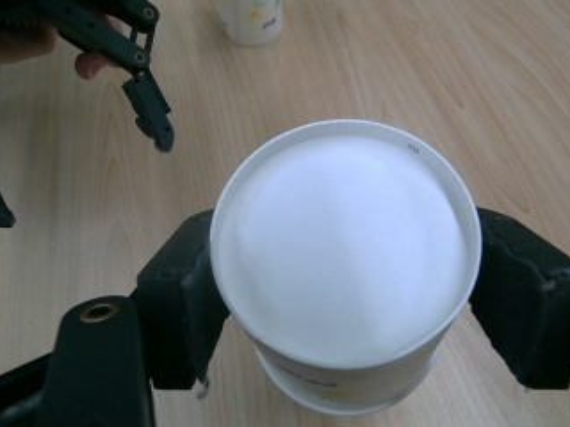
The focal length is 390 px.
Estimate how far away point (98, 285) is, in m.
0.27
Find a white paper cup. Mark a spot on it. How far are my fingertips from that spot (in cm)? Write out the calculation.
Where the fingertips would meet: at (345, 236), depth ≈ 11.2 cm
White paper cup: at (344, 228), depth ≈ 8.2 cm
Ahead = object depth - fingertip depth = 8.2 - 11.2 = -3.0 cm
Right of the fingertips ≈ -0.2 cm
Down from the fingertips ≈ -0.3 cm
Distance = sqrt(ahead^2 + right^2 + down^2) = sqrt((-3.0)^2 + (-0.2)^2 + (-0.3)^2) = 3.0 cm
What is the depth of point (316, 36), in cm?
35.5
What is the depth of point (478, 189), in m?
0.28
